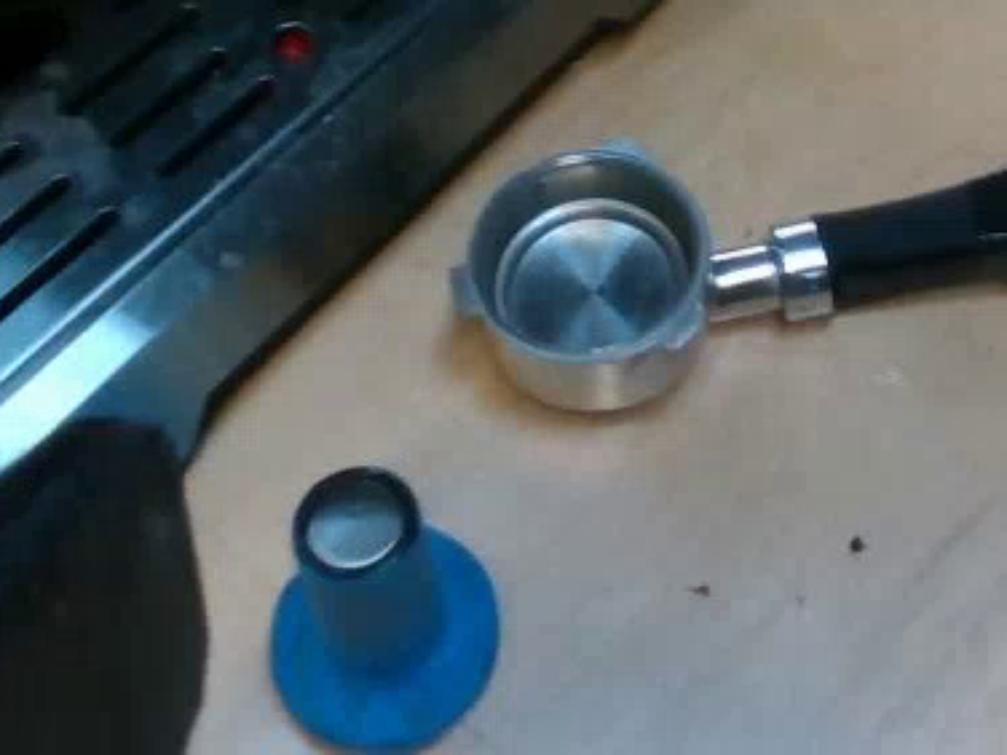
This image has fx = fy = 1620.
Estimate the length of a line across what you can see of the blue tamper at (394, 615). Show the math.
Physical span ~ 4.9 cm
Endpoints: (282, 590), (496, 639)
Apparent span = sqrt((496 - 282)**2 + (639 - 590)**2) = 220 px
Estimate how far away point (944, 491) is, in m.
0.41
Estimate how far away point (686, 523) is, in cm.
39.6
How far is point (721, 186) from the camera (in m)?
0.46
